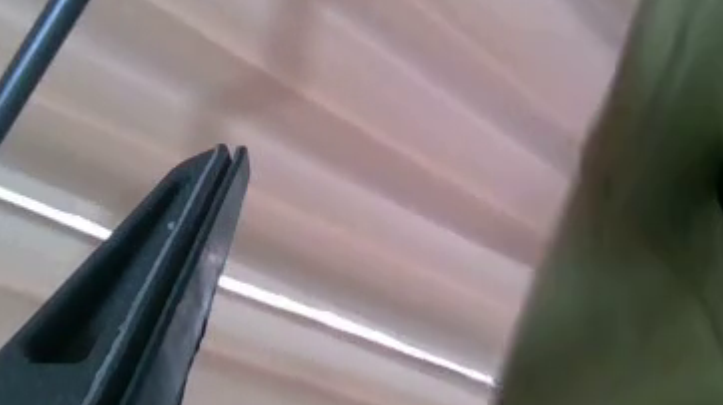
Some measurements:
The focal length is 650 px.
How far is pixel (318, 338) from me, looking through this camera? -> 0.948 m
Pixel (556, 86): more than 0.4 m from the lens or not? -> yes
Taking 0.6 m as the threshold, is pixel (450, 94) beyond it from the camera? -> yes
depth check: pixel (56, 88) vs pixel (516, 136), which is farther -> pixel (516, 136)
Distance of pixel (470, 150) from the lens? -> 0.954 m
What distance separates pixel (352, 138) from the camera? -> 0.886 m
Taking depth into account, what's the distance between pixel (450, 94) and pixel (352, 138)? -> 0.152 m
